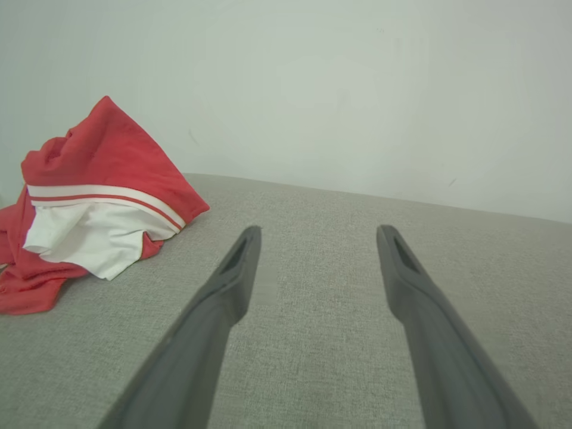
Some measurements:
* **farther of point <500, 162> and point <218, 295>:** Point <500, 162>.
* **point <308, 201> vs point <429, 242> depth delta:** 9.2 cm.
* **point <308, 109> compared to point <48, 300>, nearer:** Point <48, 300>.
